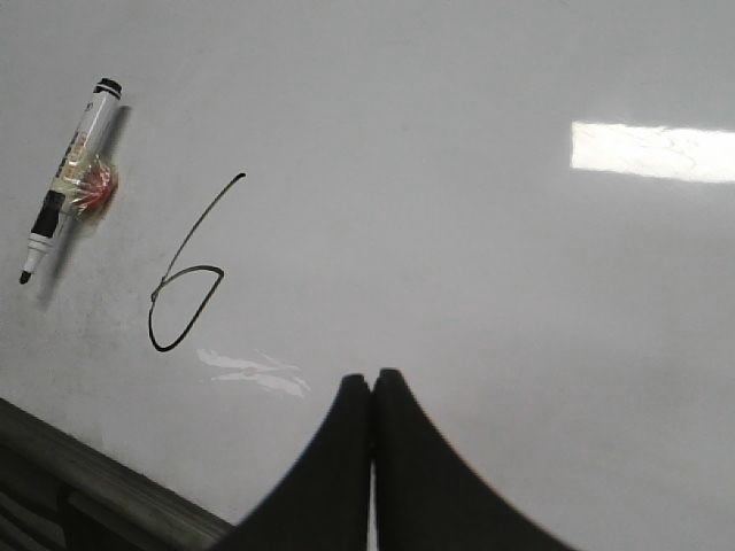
(1) Find the distance between point (x=13, y=201) and the camera. Measure in millimeters. Number only.
Solution: 423
(2) What's the depth of point (x=459, y=489) in this frame, in millimeters? Number only.
Solution: 73
(3) Distance of point (x=292, y=404) relative to point (x=13, y=201), in millimeters? Number only.
Solution: 301
